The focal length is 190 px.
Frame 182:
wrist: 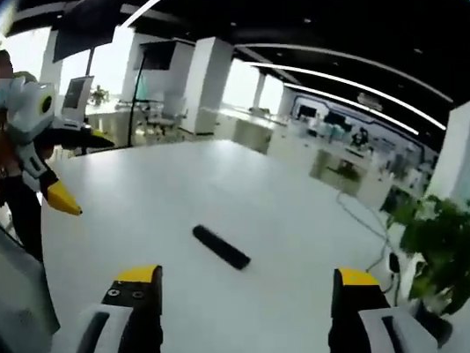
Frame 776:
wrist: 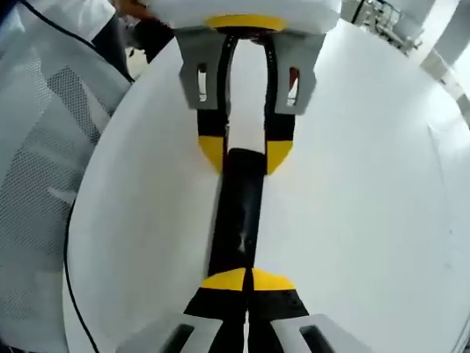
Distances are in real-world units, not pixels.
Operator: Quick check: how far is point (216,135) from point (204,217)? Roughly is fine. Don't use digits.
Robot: eight centimetres
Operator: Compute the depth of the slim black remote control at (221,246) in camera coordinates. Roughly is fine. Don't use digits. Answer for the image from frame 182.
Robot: thirty-nine centimetres
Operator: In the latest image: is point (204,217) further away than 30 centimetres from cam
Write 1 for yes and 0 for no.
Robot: 0
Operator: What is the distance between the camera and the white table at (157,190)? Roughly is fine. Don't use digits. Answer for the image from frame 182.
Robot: fifty-five centimetres
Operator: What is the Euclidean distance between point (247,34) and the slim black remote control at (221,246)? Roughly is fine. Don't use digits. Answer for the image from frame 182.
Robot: four hundred fifteen centimetres
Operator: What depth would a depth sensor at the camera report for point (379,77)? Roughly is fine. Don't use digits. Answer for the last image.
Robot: twenty-six centimetres
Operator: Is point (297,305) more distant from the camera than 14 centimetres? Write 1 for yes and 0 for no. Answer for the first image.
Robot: 1
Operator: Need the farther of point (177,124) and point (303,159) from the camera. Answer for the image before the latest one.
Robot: point (177,124)
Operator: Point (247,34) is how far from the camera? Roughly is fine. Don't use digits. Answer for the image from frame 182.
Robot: three hundred eight centimetres
